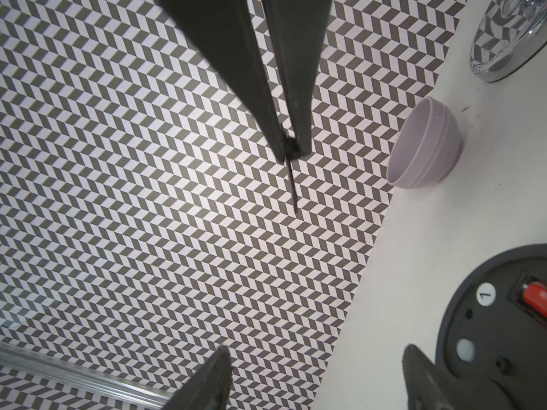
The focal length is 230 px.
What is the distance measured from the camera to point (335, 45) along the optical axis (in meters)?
0.48

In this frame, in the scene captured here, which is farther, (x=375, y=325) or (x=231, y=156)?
(x=231, y=156)

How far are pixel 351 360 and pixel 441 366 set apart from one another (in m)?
0.34

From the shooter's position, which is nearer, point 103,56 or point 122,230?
point 103,56

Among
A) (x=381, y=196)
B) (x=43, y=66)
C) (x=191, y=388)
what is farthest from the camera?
(x=43, y=66)

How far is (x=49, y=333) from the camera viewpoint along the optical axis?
2.331 feet

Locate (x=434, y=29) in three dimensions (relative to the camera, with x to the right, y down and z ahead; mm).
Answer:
(325, -333, 443)

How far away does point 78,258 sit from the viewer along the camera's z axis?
2.133ft

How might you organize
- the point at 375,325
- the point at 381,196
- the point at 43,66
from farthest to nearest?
the point at 43,66 → the point at 381,196 → the point at 375,325

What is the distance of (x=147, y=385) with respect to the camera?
69.7cm

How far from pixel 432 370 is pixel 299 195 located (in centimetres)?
47.8

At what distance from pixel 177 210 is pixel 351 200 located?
42.0cm

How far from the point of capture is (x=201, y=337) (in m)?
0.64

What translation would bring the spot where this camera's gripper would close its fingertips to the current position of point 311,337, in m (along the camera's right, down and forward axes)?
(0.093, 0.278, 0.502)

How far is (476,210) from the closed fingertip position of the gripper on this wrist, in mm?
223

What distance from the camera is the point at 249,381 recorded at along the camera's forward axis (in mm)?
647

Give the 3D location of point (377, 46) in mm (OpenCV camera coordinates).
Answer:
(217, -305, 465)

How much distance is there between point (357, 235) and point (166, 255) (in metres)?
0.48

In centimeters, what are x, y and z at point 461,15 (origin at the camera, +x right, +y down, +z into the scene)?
(37.5, -35.5, 43.3)

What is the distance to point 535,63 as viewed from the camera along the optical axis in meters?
0.19

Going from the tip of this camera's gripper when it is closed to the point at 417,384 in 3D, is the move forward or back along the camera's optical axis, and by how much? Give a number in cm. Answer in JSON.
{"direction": "back", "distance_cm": 1.9}

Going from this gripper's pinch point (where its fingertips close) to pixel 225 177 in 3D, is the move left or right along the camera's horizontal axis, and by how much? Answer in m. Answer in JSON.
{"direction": "left", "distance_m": 0.117}

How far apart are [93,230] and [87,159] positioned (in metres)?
0.16

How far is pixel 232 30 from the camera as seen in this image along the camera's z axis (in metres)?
0.07

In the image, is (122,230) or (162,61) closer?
(162,61)

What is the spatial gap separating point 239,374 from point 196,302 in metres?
0.23

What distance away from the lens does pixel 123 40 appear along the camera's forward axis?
0.54 meters
